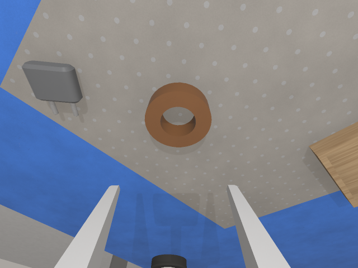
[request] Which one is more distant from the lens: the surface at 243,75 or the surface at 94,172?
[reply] surface at 94,172
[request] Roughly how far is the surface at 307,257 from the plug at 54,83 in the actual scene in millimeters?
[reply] 601
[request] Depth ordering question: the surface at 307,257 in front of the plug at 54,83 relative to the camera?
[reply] no
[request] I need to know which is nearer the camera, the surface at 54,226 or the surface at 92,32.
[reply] surface at 92,32
